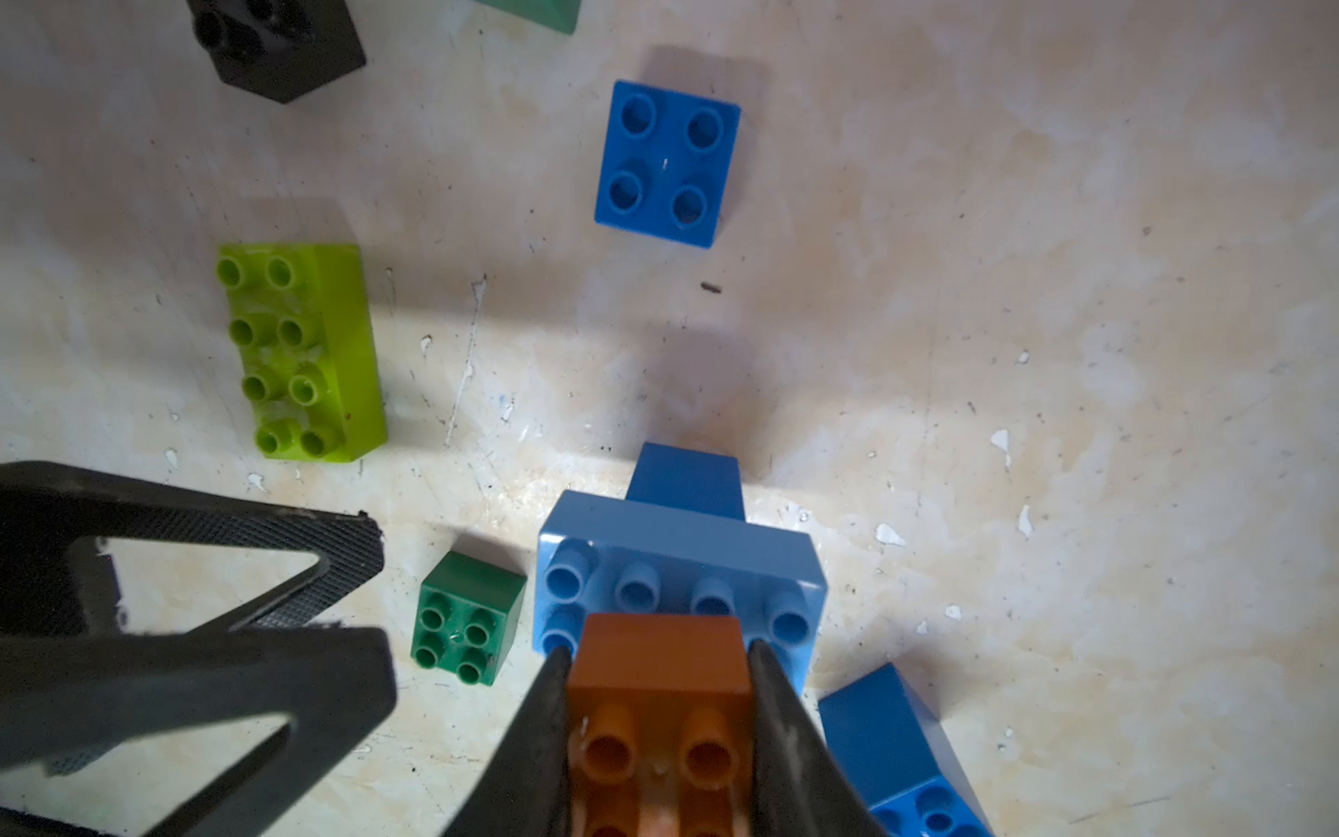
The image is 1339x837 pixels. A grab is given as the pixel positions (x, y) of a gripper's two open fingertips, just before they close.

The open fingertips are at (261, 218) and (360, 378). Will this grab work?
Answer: No

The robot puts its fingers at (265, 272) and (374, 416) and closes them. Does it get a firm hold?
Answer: No

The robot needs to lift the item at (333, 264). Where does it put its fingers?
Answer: [[247, 214], [319, 474]]

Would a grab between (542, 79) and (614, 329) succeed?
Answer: No

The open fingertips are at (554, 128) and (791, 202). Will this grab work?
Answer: Yes

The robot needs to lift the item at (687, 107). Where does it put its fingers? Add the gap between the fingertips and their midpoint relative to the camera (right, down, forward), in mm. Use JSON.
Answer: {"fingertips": [[575, 155], [766, 197]], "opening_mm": 54, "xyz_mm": [4, -59, 130]}

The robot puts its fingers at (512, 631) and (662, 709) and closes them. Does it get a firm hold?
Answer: No

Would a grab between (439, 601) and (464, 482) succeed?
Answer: No

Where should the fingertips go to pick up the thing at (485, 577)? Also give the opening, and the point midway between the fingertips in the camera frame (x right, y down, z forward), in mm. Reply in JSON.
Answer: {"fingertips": [[409, 585], [545, 631]], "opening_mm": 55, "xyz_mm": [-67, 72, 177]}

